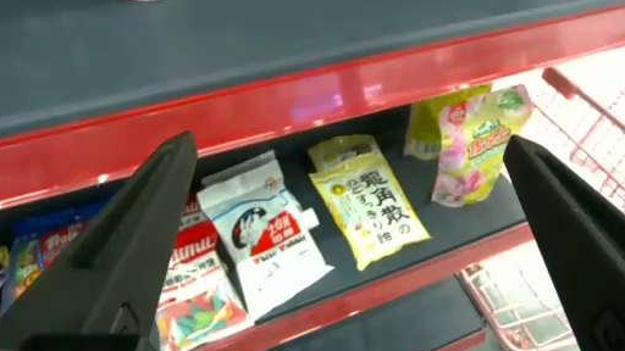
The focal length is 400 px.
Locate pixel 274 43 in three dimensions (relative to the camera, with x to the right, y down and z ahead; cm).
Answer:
(-2.7, -9.3, 27.8)

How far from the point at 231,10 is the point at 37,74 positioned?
143 mm

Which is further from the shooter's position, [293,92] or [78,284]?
[293,92]

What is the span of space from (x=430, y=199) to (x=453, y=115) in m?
0.173

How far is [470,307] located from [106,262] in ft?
3.374

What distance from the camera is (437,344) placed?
3.024ft

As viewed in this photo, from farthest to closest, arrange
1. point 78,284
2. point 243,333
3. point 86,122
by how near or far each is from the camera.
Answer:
point 243,333, point 86,122, point 78,284

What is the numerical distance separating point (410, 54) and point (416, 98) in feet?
0.108

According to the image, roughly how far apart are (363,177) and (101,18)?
18.61 inches

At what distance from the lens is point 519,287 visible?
1.137 meters

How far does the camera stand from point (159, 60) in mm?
270

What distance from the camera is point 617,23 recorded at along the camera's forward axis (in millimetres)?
335

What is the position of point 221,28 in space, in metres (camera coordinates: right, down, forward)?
(-0.067, -0.109, 0.296)

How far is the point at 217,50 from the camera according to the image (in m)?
0.275

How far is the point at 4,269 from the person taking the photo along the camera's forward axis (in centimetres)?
60.0

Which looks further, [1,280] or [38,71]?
[1,280]

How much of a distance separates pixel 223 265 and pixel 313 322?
6.21 inches

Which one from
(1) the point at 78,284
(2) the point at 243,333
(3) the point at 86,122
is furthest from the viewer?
(2) the point at 243,333

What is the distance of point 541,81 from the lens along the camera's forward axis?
2.112 feet

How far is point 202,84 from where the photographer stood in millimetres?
251

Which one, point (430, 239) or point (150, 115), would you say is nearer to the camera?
point (150, 115)

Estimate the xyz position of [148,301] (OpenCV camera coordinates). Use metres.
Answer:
(-0.038, 0.029, 0.094)

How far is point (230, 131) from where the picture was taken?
0.262m
